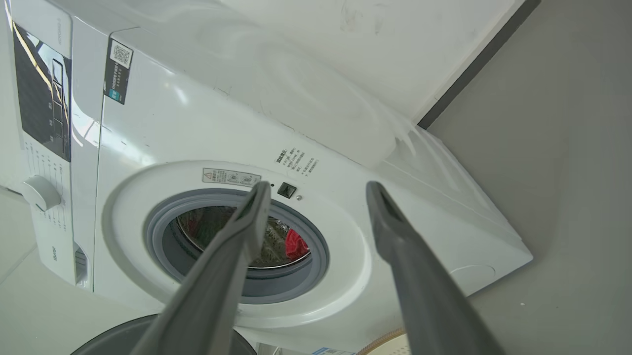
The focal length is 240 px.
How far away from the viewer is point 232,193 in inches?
14.56

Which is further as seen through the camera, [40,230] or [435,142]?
[435,142]

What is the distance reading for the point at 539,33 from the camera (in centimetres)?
64.2

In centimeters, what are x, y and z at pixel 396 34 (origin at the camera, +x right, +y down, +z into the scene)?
(25.4, -43.7, 74.9)

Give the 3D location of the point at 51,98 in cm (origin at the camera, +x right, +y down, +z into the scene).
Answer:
(-31.4, -9.2, 27.7)

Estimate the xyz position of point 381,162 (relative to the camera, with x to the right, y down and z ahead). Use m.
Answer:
(0.101, -0.019, 0.363)

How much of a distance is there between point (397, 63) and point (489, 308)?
2.367ft

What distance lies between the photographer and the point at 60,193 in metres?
0.364

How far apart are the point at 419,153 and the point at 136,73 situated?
51.2cm

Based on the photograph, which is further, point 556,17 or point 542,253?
point 556,17

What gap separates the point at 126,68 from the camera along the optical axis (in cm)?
24.9

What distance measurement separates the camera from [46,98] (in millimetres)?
278

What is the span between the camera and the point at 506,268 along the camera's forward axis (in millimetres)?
446

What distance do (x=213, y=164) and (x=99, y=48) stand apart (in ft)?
0.556

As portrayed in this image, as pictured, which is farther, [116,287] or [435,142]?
[435,142]

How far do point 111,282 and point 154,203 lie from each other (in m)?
0.282

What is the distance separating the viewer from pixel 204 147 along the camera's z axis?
30.0 cm

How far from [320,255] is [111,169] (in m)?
0.350

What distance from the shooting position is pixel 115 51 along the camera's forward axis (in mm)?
239

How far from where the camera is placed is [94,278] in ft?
1.635

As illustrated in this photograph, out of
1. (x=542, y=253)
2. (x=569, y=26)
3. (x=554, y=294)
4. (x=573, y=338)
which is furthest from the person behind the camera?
(x=569, y=26)

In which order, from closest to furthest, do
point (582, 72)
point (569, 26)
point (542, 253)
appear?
point (542, 253)
point (582, 72)
point (569, 26)

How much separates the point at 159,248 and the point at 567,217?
762mm
